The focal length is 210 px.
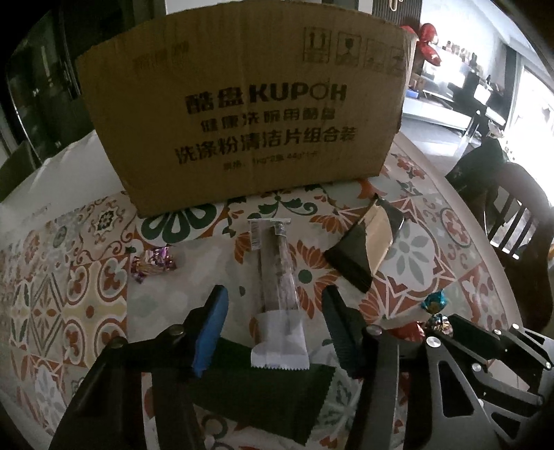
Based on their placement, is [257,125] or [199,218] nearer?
[257,125]

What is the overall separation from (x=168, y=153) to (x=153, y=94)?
0.143 feet

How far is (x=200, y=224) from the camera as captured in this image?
16.9cm

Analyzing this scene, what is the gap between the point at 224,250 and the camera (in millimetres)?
155

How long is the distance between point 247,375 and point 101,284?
0.14 metres

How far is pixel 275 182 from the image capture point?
6.70 inches

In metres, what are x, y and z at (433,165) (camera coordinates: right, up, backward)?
(0.218, 0.096, -0.221)

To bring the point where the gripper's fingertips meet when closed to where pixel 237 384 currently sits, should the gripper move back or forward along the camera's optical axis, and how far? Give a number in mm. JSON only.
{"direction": "back", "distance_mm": 35}

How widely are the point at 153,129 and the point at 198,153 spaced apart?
1.43 inches

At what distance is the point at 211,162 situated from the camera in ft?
0.46

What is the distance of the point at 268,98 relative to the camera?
110mm

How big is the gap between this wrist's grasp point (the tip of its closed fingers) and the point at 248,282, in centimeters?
2.1

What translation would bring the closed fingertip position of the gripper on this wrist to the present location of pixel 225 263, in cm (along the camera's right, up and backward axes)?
(-3.5, 1.5, -1.9)

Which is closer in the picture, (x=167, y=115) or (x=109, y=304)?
(x=167, y=115)

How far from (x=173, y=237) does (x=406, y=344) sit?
0.17 metres

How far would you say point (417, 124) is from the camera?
1.94 meters

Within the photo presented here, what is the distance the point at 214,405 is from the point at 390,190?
0.766ft

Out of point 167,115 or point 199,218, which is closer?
point 167,115

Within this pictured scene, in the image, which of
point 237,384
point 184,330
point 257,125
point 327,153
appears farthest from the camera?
point 327,153

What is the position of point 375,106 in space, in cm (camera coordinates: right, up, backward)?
(7.5, 9.6, -12.4)

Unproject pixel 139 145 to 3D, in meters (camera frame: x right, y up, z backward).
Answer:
(-0.089, 0.059, -0.110)

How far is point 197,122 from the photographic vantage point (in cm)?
11.1

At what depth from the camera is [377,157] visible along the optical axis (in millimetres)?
168

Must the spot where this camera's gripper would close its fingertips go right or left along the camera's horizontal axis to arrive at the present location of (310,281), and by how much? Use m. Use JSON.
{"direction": "right", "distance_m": 0.025}

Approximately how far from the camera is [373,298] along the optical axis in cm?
13.3

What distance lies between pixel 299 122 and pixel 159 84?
9.3 cm

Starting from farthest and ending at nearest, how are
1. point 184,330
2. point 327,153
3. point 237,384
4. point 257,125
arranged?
point 327,153 > point 257,125 > point 237,384 > point 184,330
